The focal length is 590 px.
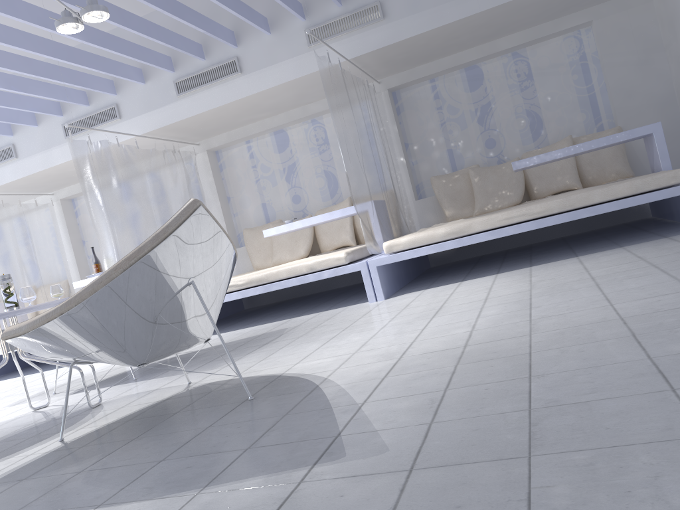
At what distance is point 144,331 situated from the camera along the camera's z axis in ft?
6.95

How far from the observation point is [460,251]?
598cm

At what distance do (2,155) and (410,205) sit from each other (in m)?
4.43

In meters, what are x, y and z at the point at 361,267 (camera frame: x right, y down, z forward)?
(0.15, 0.09, 4.20)

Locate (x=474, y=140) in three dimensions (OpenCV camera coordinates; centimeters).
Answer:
(138, -117, 603)

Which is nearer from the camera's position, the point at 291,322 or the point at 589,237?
the point at 291,322

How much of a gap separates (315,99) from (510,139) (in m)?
2.05

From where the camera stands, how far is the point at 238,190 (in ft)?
22.7

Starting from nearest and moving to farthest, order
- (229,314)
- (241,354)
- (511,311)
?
(511,311), (241,354), (229,314)

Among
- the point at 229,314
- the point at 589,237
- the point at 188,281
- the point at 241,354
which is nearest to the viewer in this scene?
the point at 188,281

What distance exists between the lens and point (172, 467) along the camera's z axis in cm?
156

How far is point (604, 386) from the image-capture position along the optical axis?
135 centimetres

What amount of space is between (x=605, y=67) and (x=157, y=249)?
4874 mm

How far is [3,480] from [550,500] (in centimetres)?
173

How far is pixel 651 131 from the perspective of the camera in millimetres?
4266

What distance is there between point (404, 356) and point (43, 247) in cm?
630

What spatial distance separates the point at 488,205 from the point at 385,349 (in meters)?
3.50

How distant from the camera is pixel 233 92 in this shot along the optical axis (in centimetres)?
550

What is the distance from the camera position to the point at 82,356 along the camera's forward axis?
2149mm

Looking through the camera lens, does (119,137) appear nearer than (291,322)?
No

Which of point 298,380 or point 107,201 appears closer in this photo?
point 298,380

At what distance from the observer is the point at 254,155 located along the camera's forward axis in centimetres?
680

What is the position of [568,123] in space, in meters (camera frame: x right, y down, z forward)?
(2.22, -1.28, 5.74)
